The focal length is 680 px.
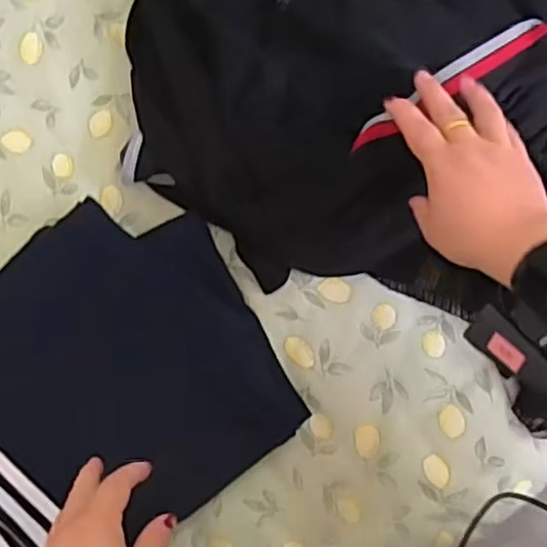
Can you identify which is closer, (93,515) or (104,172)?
(93,515)

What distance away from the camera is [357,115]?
0.53m

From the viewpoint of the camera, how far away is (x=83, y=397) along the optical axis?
0.53 meters

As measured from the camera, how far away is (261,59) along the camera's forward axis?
54.0cm

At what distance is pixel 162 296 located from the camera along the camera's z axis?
1.780ft

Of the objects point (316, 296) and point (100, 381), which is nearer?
point (100, 381)

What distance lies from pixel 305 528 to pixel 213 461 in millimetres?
108

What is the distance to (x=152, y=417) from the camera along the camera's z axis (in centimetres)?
53.6

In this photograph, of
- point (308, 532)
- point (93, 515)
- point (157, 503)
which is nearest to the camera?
point (93, 515)

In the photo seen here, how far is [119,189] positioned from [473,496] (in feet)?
1.34

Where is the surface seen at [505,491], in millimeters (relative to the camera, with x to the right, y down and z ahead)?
(197, 186, 578)

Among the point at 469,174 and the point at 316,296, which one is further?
the point at 316,296

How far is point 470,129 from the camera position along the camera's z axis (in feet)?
1.56

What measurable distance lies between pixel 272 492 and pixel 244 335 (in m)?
0.14

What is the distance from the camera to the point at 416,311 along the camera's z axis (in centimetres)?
59.9

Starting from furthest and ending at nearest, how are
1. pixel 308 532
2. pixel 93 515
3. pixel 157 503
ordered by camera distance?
pixel 308 532, pixel 157 503, pixel 93 515

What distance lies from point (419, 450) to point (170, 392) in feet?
0.72

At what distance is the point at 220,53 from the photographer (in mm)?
545

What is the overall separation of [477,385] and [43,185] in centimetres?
42.4

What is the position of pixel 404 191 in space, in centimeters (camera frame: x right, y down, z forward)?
(10.0, -6.2, 52.1)

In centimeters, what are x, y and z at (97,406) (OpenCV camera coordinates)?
(-13.6, 10.3, 52.8)

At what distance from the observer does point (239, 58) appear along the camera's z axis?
543 mm

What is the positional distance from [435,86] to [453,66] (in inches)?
1.45
